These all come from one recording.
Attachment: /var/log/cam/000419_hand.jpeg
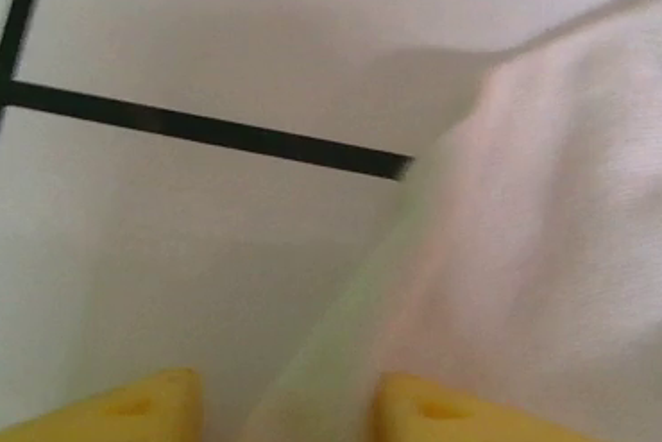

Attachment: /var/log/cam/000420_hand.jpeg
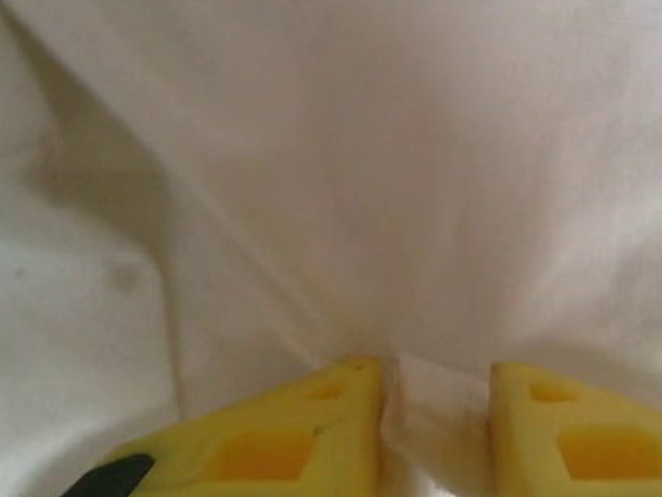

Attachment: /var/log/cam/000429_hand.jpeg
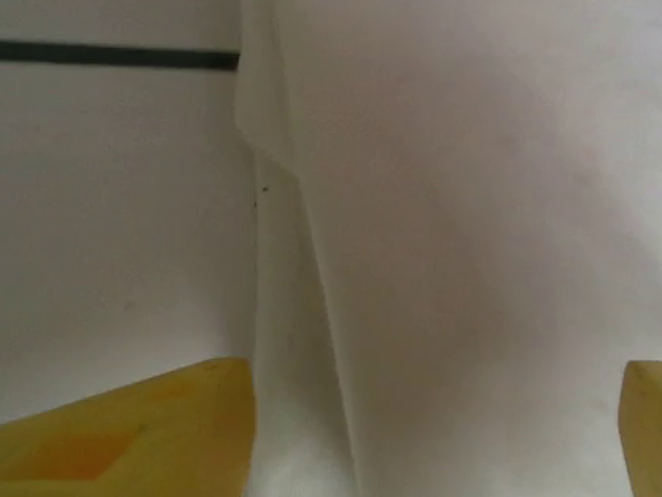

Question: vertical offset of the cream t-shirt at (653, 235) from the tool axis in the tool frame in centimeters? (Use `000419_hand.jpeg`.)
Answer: up 1.6 cm

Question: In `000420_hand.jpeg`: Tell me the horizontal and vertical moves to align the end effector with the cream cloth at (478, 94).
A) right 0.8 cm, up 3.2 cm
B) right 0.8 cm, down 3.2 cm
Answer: A)

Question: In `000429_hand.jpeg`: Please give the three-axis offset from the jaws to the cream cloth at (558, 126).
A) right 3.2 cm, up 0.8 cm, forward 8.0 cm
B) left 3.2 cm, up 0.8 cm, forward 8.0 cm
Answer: A)

